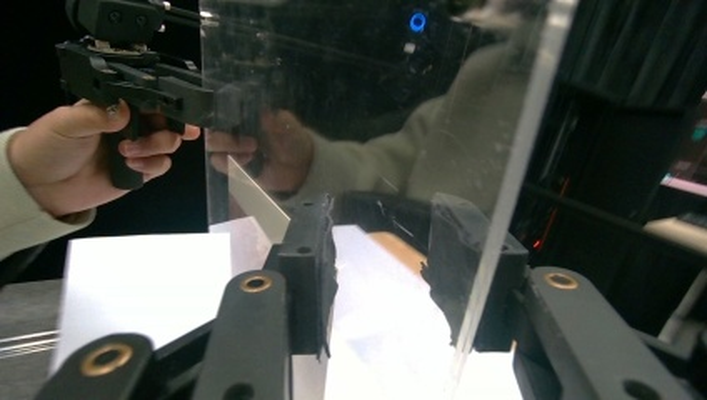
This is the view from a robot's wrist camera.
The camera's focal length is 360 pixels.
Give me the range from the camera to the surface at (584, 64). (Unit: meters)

approximately 1.72 m

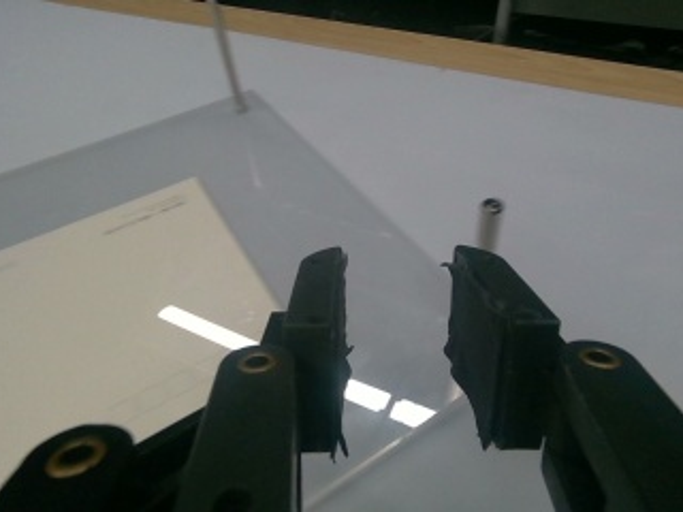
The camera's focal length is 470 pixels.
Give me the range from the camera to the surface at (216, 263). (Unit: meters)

approximately 0.21 m

